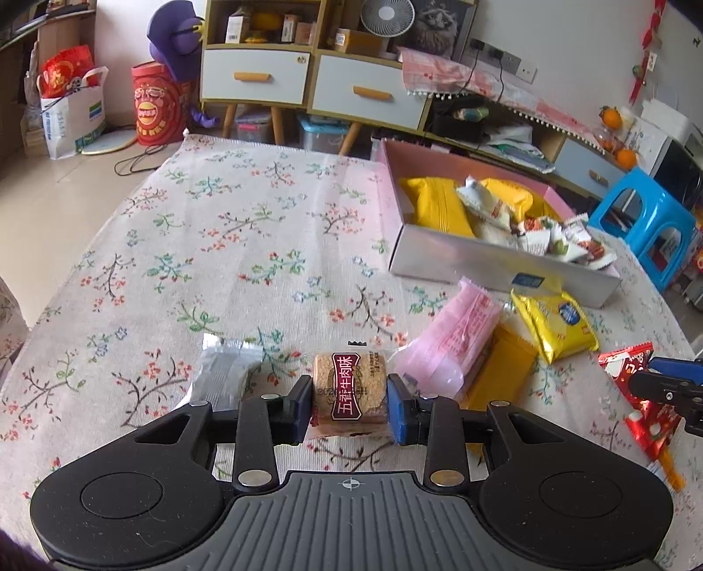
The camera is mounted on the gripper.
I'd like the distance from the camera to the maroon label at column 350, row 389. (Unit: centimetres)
Approximately 13.8cm

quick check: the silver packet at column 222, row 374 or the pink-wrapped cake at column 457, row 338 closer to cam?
The silver packet

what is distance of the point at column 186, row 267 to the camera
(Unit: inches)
Approximately 8.7in

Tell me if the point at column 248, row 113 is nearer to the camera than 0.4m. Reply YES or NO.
NO

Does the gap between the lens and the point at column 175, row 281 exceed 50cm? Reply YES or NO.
NO

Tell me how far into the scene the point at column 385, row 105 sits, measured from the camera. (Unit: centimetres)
Approximately 92.0cm

